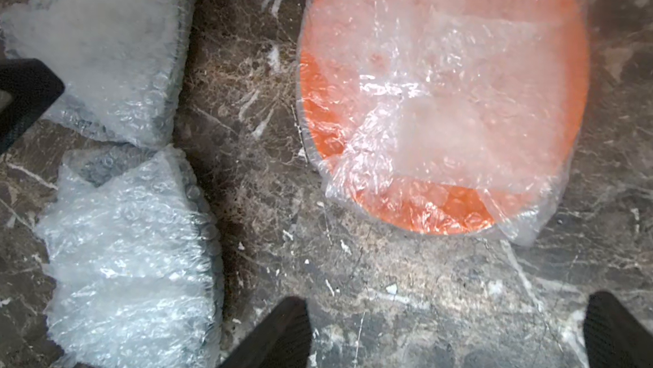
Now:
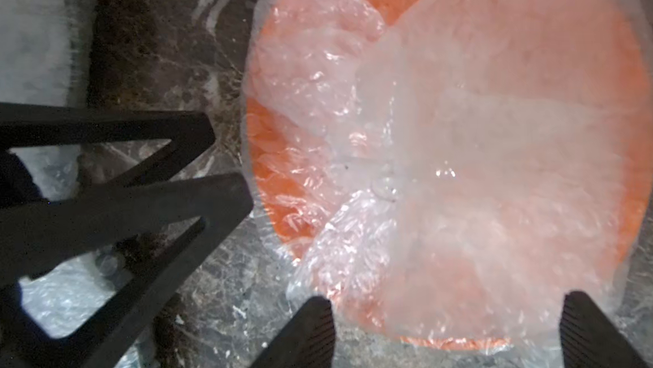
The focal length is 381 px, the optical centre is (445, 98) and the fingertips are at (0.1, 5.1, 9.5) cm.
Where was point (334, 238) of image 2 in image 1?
[361, 147]
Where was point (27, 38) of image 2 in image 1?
[151, 22]
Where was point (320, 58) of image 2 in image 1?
[352, 9]
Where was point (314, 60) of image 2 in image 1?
[348, 10]
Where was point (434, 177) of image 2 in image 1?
[428, 82]
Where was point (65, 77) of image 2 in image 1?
[173, 50]
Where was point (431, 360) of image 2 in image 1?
[437, 262]
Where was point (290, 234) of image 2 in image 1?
[328, 153]
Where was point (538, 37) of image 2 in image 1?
out of view
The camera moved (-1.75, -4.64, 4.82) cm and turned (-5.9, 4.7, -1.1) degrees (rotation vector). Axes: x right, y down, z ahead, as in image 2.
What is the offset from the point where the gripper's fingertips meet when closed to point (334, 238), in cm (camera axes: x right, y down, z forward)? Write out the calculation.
Same point in image 1: (361, 147)
Lens distortion: small
Without the rotation = (361, 147) rotated by (5.9, -4.7, 1.1) degrees = (328, 106)
Shift in y = 106 - 238 = -132 px
Pixels from centre = 106 - 98 = 8 px
Depth = (focal length · move down - pixels from centre · move ahead) / shift = (381 · (-4.64) - 8 · 4.82) / (-132) = (-1767.84 - 38.56) / (-132) = -1806.4 / (-132) = 13.7 cm
Right of the camera ≈ -4.0 cm
Down from the camera ≈ 4.7 cm
From the fingertips = (right, down, depth) - fingertips = (-4.0, 4.7, 13.7) - (0.1, 5.1, 9.5) = (-4.1, -0.4, 4.2) cm
Is that point where the fingertips would close? no
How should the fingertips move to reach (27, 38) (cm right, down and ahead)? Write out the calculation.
Same point in image 1: (151, 22)
Lens distortion: small
Without the rotation = (151, 22) rotated by (5.9, -4.7, 1.1) degrees = (90, -34)
Shift in y = -34 - 38 = -72 px
Pixels from centre = -34 - 98 = -132 px
Depth = (focal length · move down - pixels from centre · move ahead) / shift = (381 · (-4.64) - (-132) · 4.82) / (-72) = (-1767.84 - (-636.24)) / (-72) = -1131.6 / (-72) = 15.7 cm
Right of the camera ≈ -17.3 cm
Down from the camera ≈ -2.3 cm
From the fingertips = (right, down, depth) - fingertips = (-17.3, -2.3, 15.7) - (0.1, 5.1, 9.5) = (-17.4, -7.4, 6.2) cm
Is that point where the fingertips would close? no
